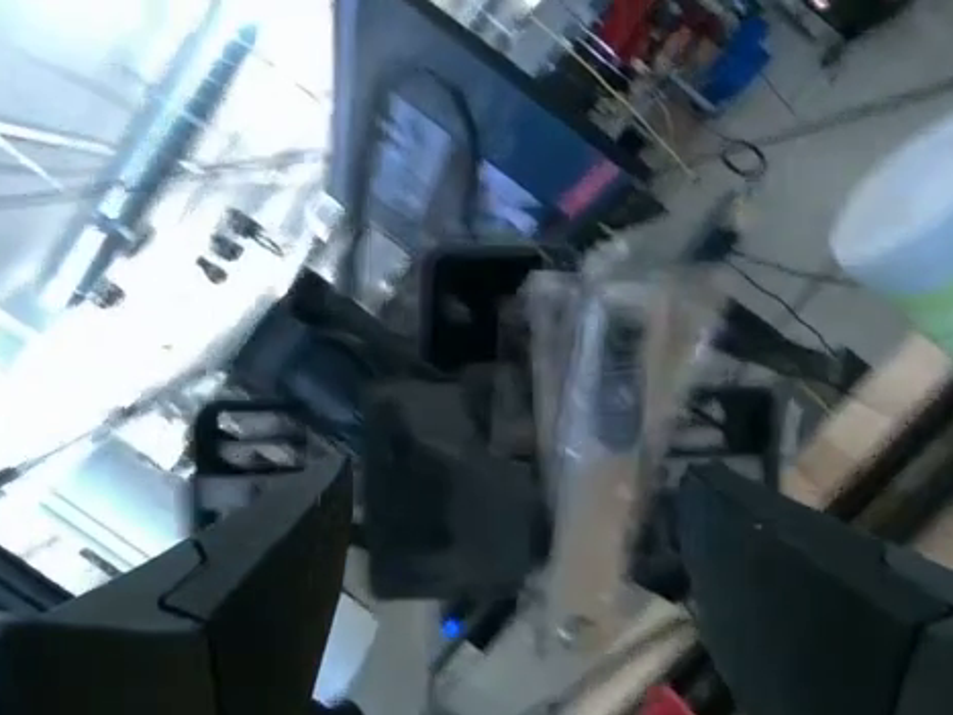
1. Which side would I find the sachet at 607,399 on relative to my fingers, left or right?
Confirmed: right.
